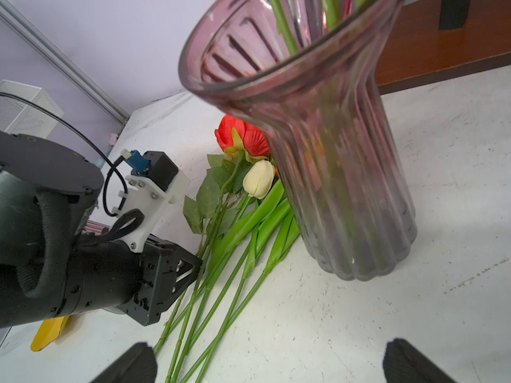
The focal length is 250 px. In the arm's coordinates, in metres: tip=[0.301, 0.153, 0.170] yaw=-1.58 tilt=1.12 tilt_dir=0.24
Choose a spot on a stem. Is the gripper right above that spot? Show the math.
Stem: pixel (226, 322)
Going straight down, the gripper lands at: (349, 376)
Offset right in the image ≈ -0.127 m
Offset up in the image ≈ 0.050 m
Image right, in the arm's axes = (cos(yaw), sin(yaw)) = (cos(-1.58), sin(-1.58)) = (-0.009, -1.000)
Image up, in the arm's axes = (-sin(yaw), cos(yaw)) = (1.000, -0.009)
Move = offset right · image right + offset up · image up = -0.127 · (-0.009, -1.000) + 0.050 · (1.000, -0.009) = (0.051, 0.127) m
Target = tip + move = (0.301, 0.153) + (0.051, 0.127) = (0.352, 0.280) m
Distance to move = √(0.051² + 0.127²) = 0.137 m
Lined up (within 0.02 m)? 0.137 ≥ 0.02, so no
